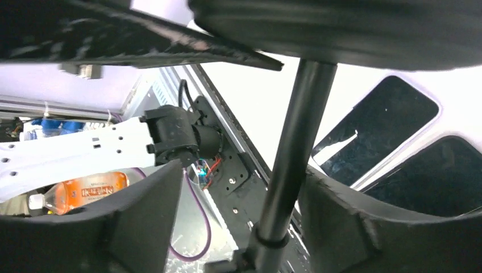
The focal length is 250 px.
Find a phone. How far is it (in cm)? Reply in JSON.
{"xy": [395, 110], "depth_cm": 28.5}
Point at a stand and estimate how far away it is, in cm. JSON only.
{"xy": [256, 259], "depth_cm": 13.7}
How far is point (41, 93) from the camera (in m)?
0.548
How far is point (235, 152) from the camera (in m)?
0.432
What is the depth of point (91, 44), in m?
0.069
